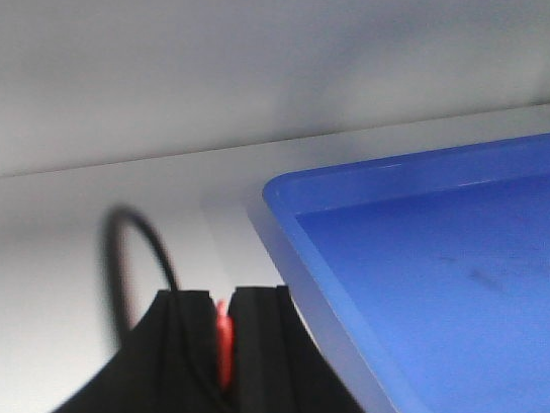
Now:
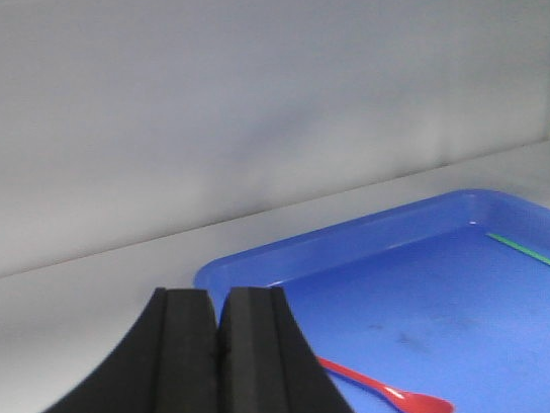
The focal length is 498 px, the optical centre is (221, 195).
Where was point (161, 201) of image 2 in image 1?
[235, 110]
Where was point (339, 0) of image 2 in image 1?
out of view
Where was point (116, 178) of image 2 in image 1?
[194, 80]
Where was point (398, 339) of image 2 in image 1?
[470, 274]
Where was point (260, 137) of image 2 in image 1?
[347, 52]
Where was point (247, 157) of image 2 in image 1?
[330, 72]
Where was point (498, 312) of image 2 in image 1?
out of view
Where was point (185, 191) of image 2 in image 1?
[261, 102]
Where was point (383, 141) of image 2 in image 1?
[481, 70]
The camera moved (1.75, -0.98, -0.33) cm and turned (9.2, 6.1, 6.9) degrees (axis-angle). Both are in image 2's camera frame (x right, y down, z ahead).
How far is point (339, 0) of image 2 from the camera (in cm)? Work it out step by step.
In image 1: out of view, so can't triangulate
Depth by eye: about 56.3 cm
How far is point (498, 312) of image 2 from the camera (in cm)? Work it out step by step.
In image 1: out of view, so can't triangulate
Depth by eye: about 36.9 cm
